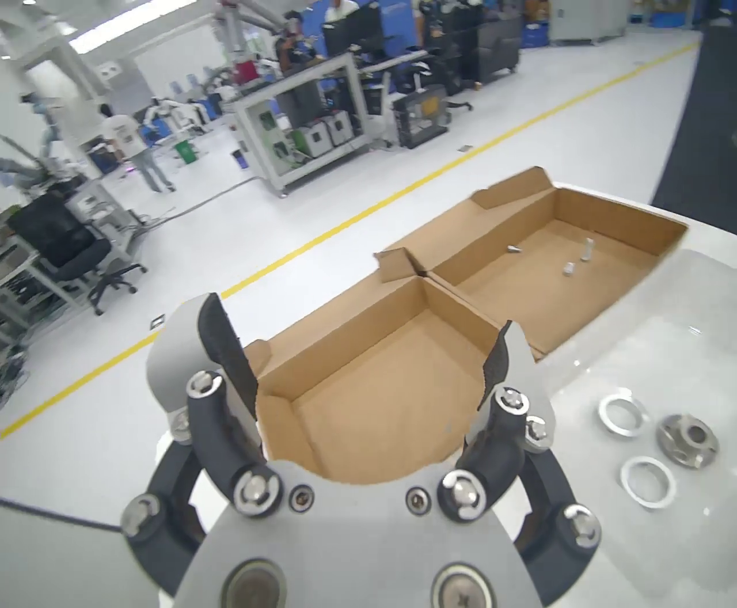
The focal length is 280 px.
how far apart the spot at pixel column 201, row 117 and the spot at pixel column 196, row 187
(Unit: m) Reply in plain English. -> Somewhere around 2.95 m.
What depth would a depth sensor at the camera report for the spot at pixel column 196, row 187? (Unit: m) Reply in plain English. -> 3.98 m or so.
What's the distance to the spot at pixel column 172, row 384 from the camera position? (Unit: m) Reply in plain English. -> Roughly 0.07 m.
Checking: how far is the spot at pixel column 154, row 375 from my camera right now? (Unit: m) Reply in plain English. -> The camera is 0.07 m from the spot at pixel column 154, row 375.
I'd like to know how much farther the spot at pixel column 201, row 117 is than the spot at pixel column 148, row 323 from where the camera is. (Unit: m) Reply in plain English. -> Close to 3.53 m.
